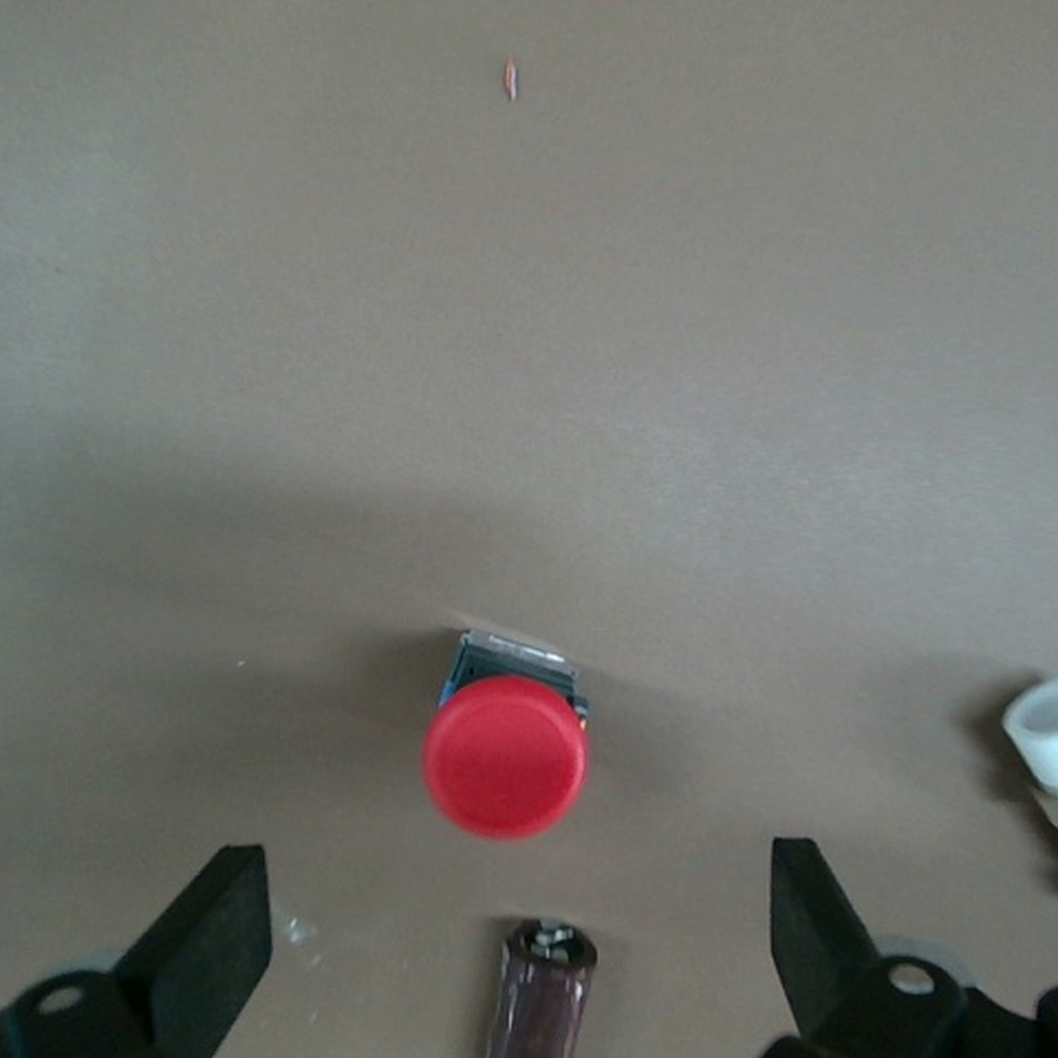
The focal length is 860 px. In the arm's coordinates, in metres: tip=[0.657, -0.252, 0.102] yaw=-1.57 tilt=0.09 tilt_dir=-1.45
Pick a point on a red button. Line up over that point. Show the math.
Red button: pixel (505, 743)
Going straight down, the gripper lands at: (520, 798)
Gap right in the picture ≈ -0.003 m
Gap up in the picture ≈ 0.013 m
Picture right, in the arm's axes = (cos(yaw), sin(yaw)) = (cos(-1.57), sin(-1.57)) = (0.001, -1.000)
Picture up, in the arm's axes = (-sin(yaw), cos(yaw)) = (1.000, 0.001)
Move = gap right × picture right + gap up × picture up = -0.003 × (0.001, -1.000) + 0.013 × (1.000, 0.001) = (0.013, 0.003) m
Target = tip + move = (0.657, -0.252) + (0.013, 0.003) = (0.670, -0.249) m
Length of the move = √(0.013² + 0.003²) = 0.013 m
Already lined up (within 0.02 m)? 0.013 < 0.02, so yes
